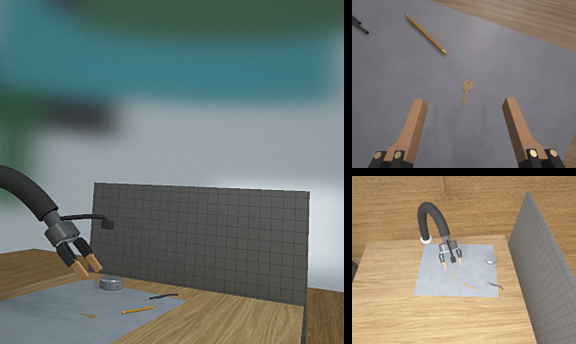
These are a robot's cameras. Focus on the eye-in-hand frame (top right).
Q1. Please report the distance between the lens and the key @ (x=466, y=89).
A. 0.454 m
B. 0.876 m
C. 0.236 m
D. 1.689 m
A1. C

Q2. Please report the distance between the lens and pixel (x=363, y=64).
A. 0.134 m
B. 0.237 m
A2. B

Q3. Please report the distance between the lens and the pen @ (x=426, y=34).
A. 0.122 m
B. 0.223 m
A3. B

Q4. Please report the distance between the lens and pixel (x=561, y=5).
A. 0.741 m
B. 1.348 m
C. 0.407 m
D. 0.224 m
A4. D

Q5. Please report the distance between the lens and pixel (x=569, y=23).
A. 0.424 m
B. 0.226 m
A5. B

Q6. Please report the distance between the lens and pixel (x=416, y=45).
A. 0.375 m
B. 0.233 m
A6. B

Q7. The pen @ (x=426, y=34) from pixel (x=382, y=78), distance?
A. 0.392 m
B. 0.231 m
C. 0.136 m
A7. C

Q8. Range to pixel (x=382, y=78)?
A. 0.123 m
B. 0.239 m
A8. B

